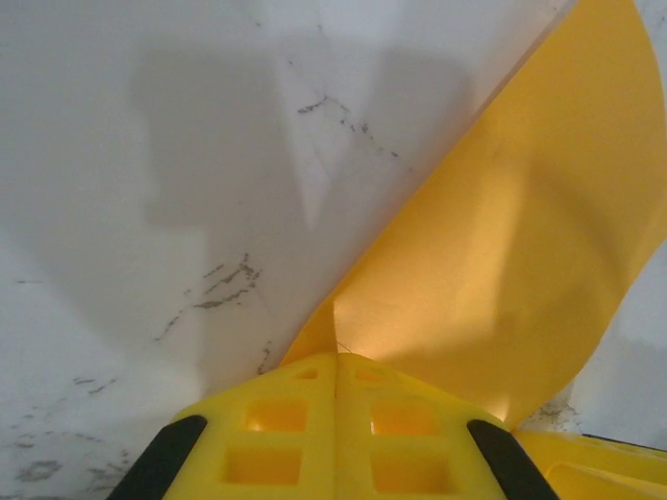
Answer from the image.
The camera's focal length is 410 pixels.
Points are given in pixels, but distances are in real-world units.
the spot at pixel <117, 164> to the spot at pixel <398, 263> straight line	59 mm
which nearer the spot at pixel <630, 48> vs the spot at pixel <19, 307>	the spot at pixel <19, 307>
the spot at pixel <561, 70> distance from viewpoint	102 mm
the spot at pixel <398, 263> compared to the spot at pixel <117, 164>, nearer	the spot at pixel <117, 164>
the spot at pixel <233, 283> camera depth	77 mm
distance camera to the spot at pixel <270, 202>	77 mm
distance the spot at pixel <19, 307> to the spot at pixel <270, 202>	43 mm
